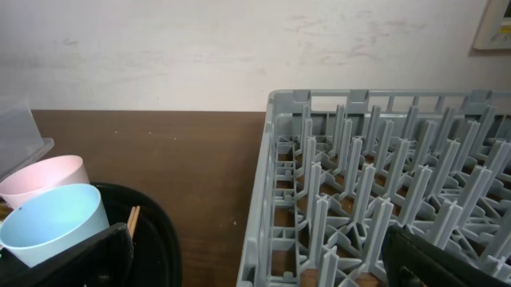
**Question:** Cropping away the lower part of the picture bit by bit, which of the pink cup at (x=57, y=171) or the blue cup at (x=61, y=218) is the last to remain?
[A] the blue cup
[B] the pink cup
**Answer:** [B] the pink cup

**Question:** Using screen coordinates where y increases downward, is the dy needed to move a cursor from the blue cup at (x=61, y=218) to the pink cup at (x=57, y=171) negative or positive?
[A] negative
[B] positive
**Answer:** [A] negative

